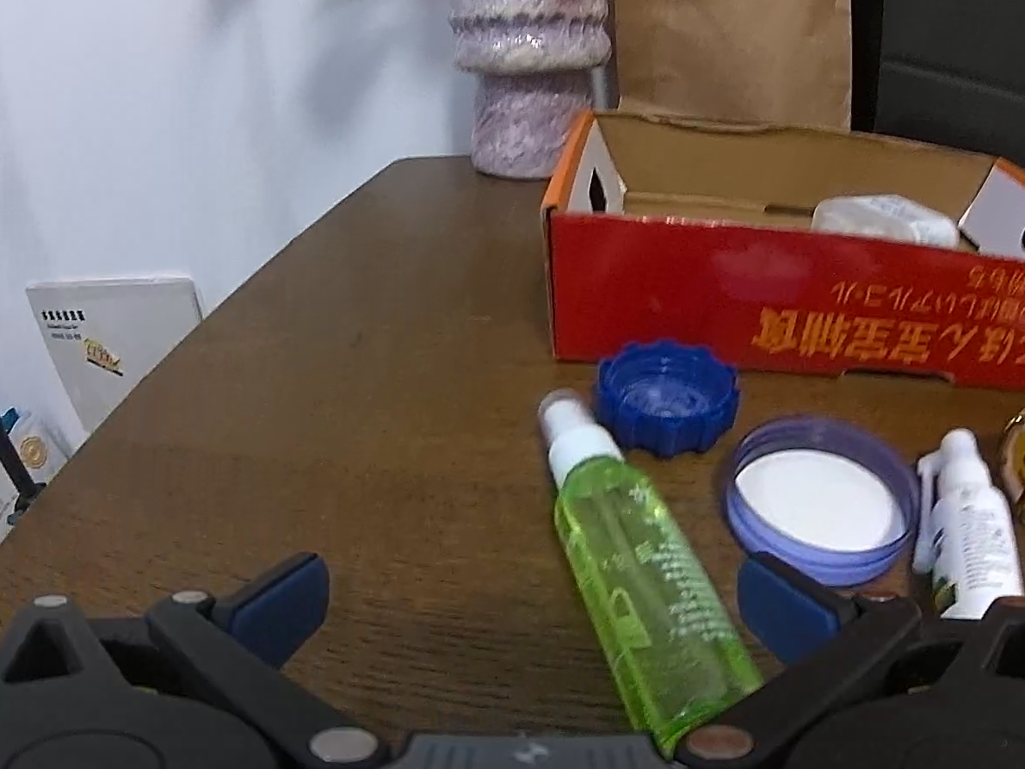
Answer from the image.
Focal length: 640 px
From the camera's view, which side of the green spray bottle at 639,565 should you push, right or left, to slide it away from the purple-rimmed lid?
right
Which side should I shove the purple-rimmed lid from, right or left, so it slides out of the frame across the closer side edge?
left
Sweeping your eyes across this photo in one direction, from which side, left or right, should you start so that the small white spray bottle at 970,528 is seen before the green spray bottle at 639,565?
right
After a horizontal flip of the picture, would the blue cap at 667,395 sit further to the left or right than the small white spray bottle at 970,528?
right
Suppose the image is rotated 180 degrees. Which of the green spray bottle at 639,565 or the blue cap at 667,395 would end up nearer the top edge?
the green spray bottle
